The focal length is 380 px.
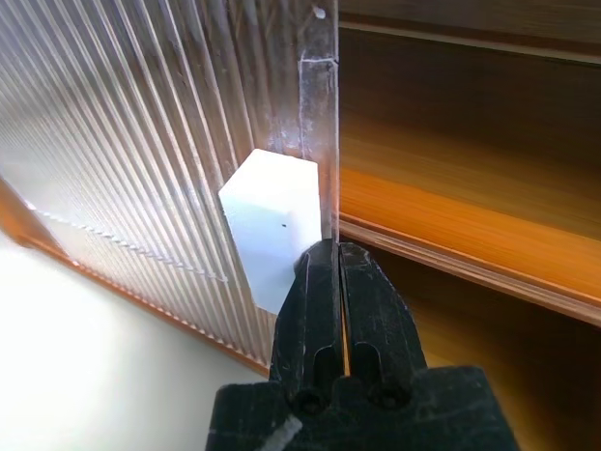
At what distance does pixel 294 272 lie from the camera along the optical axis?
0.111 meters

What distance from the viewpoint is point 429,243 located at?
0.295 meters

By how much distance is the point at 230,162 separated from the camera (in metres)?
0.127

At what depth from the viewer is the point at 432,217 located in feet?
1.001

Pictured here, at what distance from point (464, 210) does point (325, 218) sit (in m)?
0.220

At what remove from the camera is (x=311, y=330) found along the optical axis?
74mm

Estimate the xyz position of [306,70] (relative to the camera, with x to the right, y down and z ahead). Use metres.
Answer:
(0.002, -0.039, 0.095)

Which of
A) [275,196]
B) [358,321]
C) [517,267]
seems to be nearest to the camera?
[358,321]

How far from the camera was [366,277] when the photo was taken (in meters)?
0.091

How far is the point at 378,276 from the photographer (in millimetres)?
93

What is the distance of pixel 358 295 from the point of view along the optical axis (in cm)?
8.4

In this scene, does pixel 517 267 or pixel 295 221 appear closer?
pixel 295 221

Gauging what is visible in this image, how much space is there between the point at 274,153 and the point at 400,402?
0.077 metres

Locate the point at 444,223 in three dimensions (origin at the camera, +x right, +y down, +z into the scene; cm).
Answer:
(11.5, -0.1, 30.4)

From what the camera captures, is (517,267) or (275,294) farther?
(517,267)

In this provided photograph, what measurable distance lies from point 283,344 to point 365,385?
0.062ft

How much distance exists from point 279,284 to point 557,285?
0.690ft

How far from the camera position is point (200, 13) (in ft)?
0.352

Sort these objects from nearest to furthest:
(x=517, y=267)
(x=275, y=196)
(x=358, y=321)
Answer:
1. (x=358, y=321)
2. (x=275, y=196)
3. (x=517, y=267)

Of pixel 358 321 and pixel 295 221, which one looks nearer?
pixel 358 321

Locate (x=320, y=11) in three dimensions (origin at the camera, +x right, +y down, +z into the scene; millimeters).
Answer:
(5, -50, 88)

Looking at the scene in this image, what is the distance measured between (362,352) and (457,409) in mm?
19
